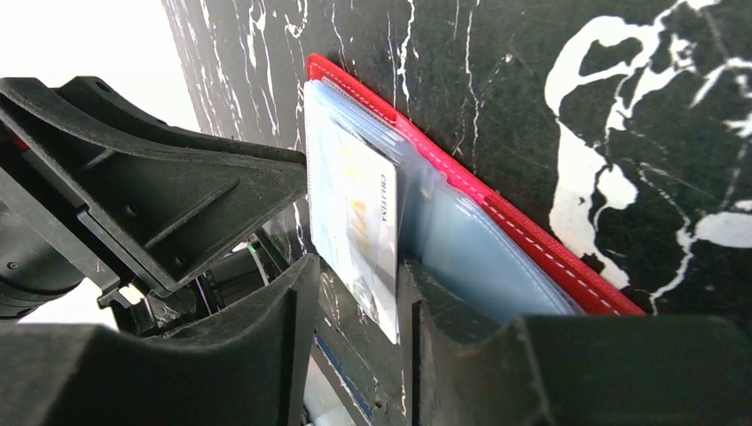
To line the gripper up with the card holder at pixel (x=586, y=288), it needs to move 5cm right.
